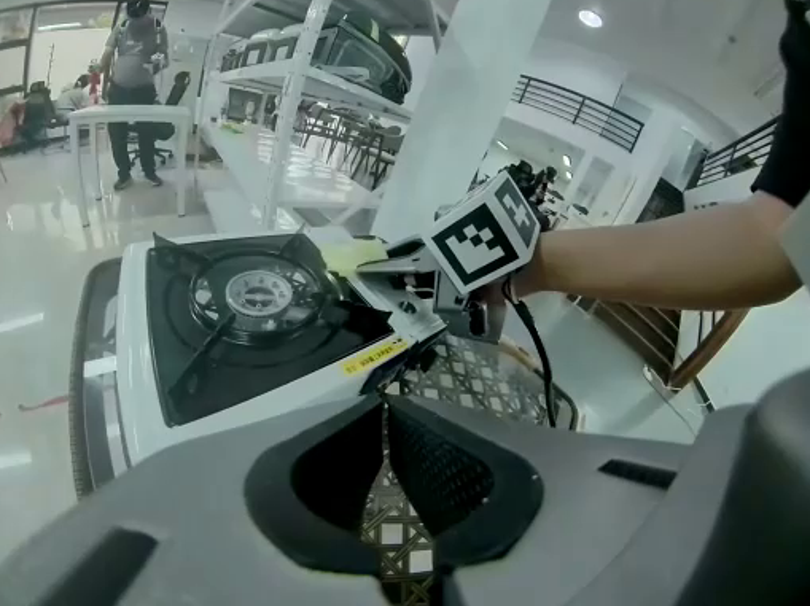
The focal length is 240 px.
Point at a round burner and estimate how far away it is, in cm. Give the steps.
Pixel: (260, 295)
Edges: (226, 294), (292, 294)
Span in pixels = 292 - 226 = 66 px
Actual span ~ 6.7 cm
Distance from the camera = focal length * actual span / span in pixels = 240 * 6.7 / 66 = 24.4 cm
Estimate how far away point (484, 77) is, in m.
0.616
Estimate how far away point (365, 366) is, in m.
0.208
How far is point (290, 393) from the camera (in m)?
0.162
